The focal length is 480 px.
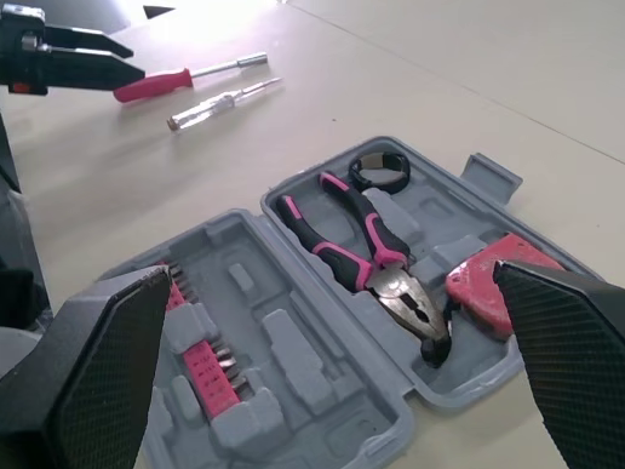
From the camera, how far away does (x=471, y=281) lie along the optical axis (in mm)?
273

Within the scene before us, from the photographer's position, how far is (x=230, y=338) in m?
0.281

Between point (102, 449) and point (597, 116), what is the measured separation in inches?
17.13

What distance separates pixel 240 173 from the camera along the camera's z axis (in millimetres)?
409

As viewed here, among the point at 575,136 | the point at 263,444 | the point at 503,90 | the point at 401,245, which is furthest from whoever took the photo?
the point at 503,90

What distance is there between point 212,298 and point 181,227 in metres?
0.090

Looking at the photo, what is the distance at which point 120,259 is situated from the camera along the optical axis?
1.166 feet

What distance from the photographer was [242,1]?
2.362 feet

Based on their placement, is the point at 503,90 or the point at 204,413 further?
the point at 503,90

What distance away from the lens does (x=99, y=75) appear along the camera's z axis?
0.388 metres

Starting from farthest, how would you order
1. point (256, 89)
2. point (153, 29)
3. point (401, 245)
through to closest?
point (153, 29)
point (256, 89)
point (401, 245)

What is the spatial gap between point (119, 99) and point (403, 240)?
1.210 ft

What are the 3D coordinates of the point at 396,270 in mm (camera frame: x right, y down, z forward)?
(50, 22, 291)

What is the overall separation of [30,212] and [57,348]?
0.417 meters

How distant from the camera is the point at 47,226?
40.0 centimetres

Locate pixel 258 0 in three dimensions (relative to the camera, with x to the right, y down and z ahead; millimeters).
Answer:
(-80, -348, 709)

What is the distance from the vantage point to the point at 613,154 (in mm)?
357

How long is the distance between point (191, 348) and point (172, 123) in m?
0.276

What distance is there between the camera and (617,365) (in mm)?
68

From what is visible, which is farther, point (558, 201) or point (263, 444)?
point (558, 201)

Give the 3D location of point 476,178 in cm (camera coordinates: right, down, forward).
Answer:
(11.0, -3.7, 32.7)

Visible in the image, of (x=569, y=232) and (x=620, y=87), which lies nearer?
(x=569, y=232)

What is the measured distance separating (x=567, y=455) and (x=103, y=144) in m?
0.492
